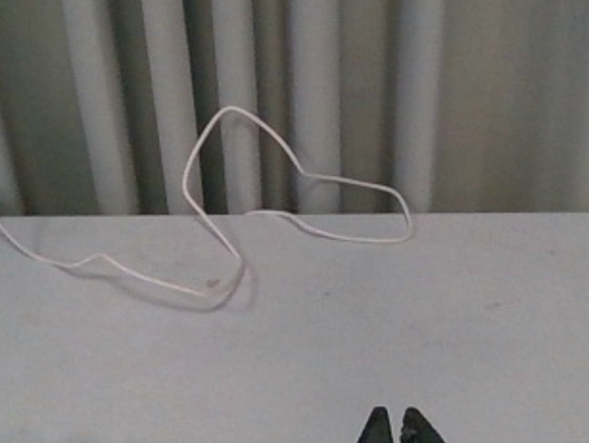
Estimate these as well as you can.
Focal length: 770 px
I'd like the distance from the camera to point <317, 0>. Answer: 51.5 cm.
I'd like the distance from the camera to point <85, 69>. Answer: 56.0 cm.
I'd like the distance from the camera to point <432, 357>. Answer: 42.0 cm.
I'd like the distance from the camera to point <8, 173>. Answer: 59.6 cm.
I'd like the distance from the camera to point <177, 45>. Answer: 53.5 cm.
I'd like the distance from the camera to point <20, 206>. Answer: 61.2 cm.
